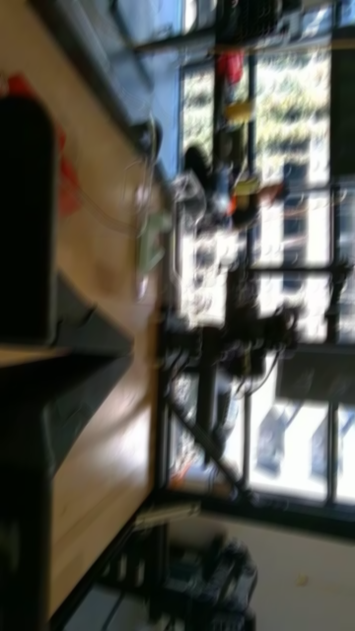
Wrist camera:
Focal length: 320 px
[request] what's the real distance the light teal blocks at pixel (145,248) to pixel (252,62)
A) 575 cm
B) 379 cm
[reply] B) 379 cm
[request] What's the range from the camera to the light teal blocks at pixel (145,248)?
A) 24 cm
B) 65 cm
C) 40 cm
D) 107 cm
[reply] B) 65 cm
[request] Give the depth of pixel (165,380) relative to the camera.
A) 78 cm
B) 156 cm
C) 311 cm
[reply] A) 78 cm
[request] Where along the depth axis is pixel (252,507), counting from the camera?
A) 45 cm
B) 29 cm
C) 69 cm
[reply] C) 69 cm
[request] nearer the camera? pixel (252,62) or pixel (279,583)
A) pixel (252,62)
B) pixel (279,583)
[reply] B) pixel (279,583)
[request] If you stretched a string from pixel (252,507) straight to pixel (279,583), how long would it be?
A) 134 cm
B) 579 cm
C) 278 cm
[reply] C) 278 cm
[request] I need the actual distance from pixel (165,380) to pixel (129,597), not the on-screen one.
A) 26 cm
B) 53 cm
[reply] B) 53 cm
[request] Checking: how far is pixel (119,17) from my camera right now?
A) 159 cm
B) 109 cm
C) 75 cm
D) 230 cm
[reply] D) 230 cm
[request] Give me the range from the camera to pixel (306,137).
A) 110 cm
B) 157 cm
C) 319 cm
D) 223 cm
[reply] C) 319 cm
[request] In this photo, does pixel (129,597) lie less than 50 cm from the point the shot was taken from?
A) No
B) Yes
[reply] A) No
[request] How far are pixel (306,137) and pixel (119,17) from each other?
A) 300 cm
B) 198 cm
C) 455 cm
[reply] B) 198 cm
